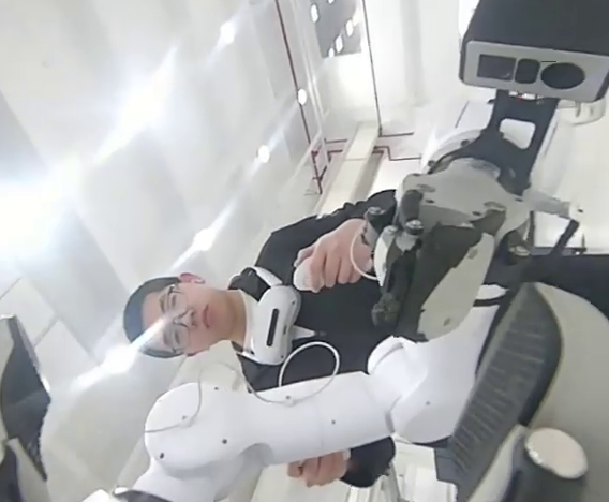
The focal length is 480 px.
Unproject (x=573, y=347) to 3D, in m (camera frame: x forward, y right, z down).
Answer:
(0.086, 0.045, 0.017)

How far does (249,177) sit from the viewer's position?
6.45 meters

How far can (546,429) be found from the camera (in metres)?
0.08

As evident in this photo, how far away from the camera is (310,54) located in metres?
7.28

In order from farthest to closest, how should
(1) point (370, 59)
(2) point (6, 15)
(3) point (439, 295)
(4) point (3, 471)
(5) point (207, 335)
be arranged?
(1) point (370, 59) > (2) point (6, 15) > (5) point (207, 335) > (3) point (439, 295) > (4) point (3, 471)

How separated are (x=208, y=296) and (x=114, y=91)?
436.4 cm

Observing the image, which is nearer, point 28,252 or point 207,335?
point 207,335

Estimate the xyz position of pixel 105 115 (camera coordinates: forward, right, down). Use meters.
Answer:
(4.520, -1.950, -1.297)

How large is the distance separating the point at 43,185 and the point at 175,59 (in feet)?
7.04

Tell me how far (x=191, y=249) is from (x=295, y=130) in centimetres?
278.9

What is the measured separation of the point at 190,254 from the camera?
550.6 cm

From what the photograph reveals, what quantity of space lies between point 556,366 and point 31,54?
15.725ft

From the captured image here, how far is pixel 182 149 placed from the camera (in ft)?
17.63

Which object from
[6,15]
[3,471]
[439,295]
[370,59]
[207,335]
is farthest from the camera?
[370,59]

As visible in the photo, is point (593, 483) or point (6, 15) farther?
point (6, 15)

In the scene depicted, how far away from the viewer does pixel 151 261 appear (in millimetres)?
5028

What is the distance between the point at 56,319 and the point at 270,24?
4.81 meters

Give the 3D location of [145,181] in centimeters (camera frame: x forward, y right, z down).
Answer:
(494.0, -170.8, -71.0)

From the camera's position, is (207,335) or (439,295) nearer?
(439,295)

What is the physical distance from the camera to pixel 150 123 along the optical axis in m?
4.96

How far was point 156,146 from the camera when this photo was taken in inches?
198.52

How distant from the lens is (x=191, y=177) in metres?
5.49

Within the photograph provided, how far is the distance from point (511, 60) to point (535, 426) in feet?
0.69
